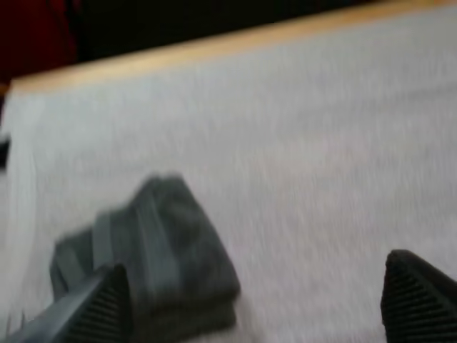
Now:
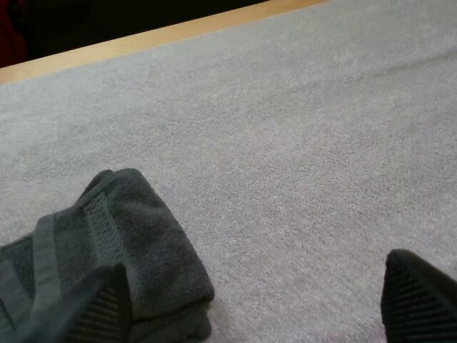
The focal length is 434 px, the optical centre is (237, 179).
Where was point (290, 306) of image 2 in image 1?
[305, 307]
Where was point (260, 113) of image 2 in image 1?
[289, 130]
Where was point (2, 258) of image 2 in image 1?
[67, 246]
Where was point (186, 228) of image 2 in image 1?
[219, 231]
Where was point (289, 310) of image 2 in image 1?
[303, 310]
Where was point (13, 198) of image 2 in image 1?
[72, 193]
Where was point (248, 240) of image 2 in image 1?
[272, 246]
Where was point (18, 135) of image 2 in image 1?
[77, 136]
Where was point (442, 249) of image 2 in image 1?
[440, 267]
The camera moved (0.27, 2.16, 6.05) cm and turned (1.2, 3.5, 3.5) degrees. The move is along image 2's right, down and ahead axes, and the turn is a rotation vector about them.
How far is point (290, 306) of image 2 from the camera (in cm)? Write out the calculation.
Same point in image 1: (305, 307)
Lens distortion: small
With the camera's turn undone = (305, 307) rotated by (-1.2, -3.5, -3.5) degrees = (286, 312)
Shift in y = 312 - 306 = 6 px, too small to triangulate
Depth by eye ≈ 32.2 cm
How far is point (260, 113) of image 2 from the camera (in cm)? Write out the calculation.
Same point in image 1: (289, 130)
Lens distortion: small
With the camera's turn undone = (289, 130) rotated by (-1.2, -3.5, -3.5) degrees = (259, 137)
Shift in y = 137 - 113 = 24 px
Pixels from centre = 137 - 179 = -42 px
Depth = (focal length * move down - pixels from centre * move ahead) / shift = (434 * 2.16 - (-42) * 6.05) / 24 = (937.44 - (-254.1)) / 24 = 1191.54 / 24 = 49.6 cm
